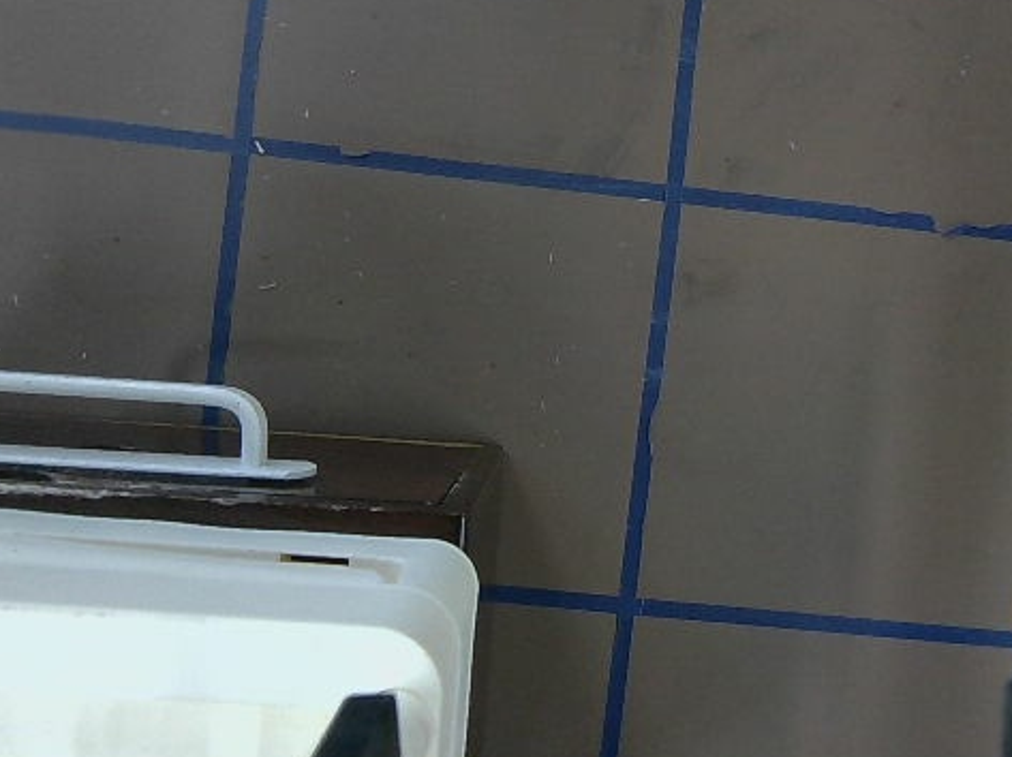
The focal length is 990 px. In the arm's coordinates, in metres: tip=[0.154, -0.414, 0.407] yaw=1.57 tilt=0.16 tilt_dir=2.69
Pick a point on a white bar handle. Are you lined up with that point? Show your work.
White bar handle: at (253, 467)
Where the gripper would land: (598, 480)
Error right in the image ≈ -0.147 m
Error up in the image ≈ 0.023 m
Image right, in the arm's axes = (cos(yaw), sin(yaw)) = (cos(1.57), sin(1.57)) = (0.001, 1.000)
Image up, in the arm's axes = (-sin(yaw), cos(yaw)) = (-1.000, 0.001)
Move = error right * image right + error up * image up = -0.147 * (0.001, 1.000) + 0.023 * (-1.000, 0.001) = (-0.023, -0.147) m
New position = tip + move = (0.154, -0.414) + (-0.023, -0.147) = (0.131, -0.561) m
Distance to move = sqrt((-0.023)^2 + (-0.147)^2) = 0.149 m
Lined up (within 0.02 m)? 0.149 >= 0.02, so no
